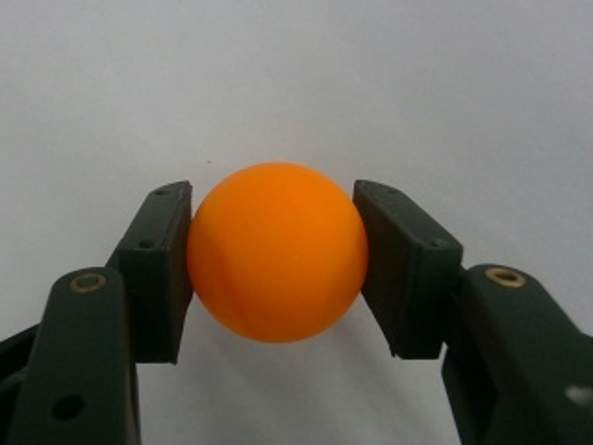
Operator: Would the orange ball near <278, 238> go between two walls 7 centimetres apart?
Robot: yes
